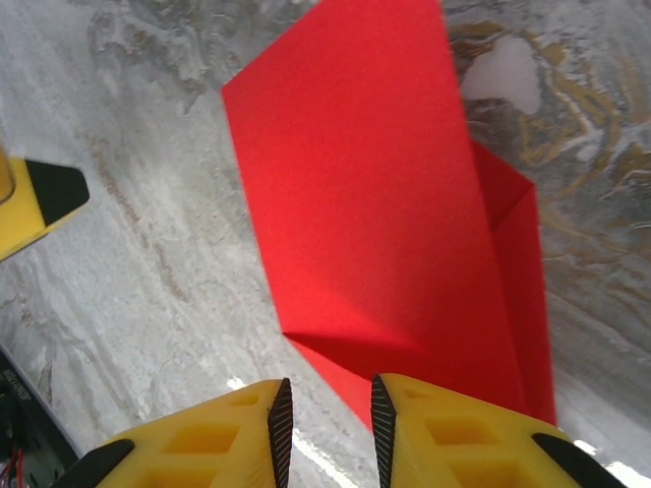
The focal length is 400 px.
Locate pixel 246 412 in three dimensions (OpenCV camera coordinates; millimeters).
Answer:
(-15, 31, 73)

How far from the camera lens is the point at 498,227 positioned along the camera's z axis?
0.339ft

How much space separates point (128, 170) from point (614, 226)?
0.704ft

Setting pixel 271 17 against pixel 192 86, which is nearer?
pixel 271 17

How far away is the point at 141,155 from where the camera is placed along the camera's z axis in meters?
0.20

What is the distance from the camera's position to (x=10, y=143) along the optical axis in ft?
0.98

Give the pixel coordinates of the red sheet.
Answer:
[376,203]

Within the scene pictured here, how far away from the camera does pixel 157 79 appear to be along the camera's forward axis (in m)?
0.19

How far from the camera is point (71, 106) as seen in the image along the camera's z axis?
240mm

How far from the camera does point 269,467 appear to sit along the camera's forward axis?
0.07m

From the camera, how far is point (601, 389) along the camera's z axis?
10.0cm

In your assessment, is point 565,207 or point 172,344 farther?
point 172,344

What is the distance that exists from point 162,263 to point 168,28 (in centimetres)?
11.2

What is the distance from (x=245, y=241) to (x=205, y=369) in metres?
0.07

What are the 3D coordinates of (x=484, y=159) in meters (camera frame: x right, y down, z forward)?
(0.043, -0.023, 0.108)

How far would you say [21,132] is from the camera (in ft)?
0.94

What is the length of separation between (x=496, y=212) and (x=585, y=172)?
0.074 feet

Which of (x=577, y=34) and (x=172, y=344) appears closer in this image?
(x=577, y=34)
